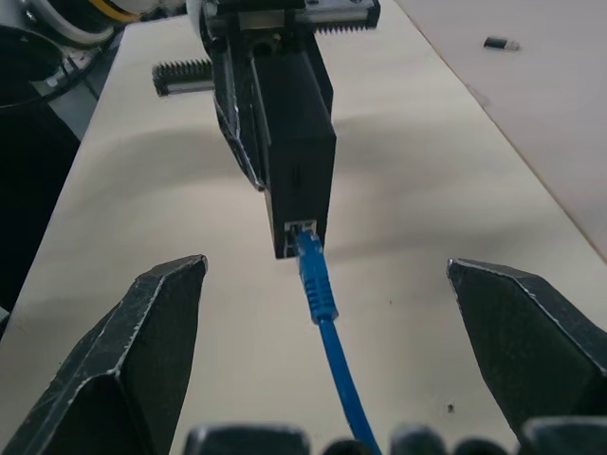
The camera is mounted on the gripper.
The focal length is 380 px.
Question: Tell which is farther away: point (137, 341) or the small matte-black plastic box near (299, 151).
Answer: The small matte-black plastic box near (299, 151)

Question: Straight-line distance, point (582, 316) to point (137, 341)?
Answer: About 7.7 centimetres

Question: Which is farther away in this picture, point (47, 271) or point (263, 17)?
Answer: Point (47, 271)

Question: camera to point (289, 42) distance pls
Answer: About 13.6 centimetres

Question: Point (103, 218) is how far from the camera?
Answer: About 29.3 centimetres

